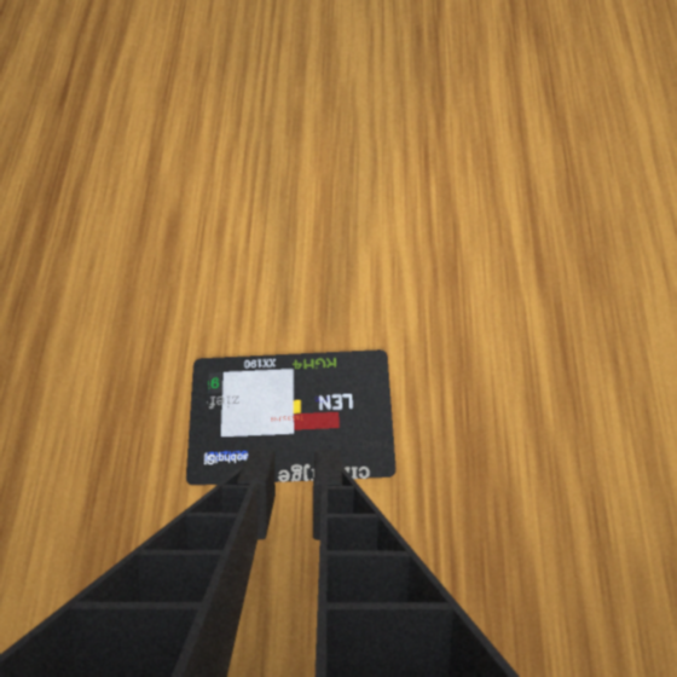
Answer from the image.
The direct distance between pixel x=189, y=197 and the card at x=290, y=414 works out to 12.3 cm.
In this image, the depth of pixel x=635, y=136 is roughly 23.6 cm.
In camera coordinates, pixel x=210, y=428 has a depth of 19.6 cm.
